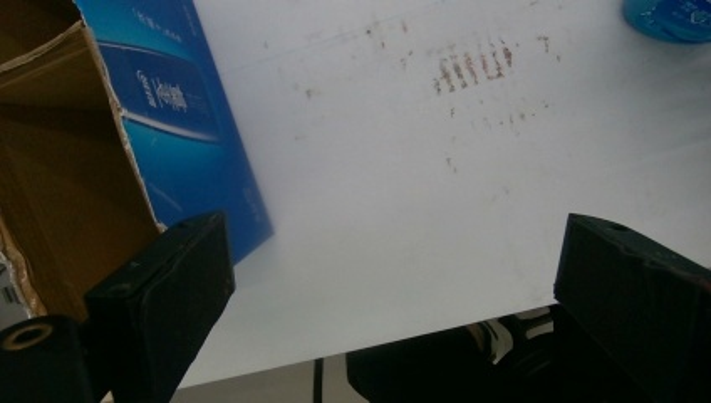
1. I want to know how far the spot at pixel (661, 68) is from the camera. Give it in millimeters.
316
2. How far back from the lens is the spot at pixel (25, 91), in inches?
8.7
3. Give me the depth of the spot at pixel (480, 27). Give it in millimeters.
319
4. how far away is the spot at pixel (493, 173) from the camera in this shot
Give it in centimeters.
33.9
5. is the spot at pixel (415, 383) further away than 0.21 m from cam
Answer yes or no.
Yes.
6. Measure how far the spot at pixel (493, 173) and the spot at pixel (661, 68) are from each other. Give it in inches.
6.6
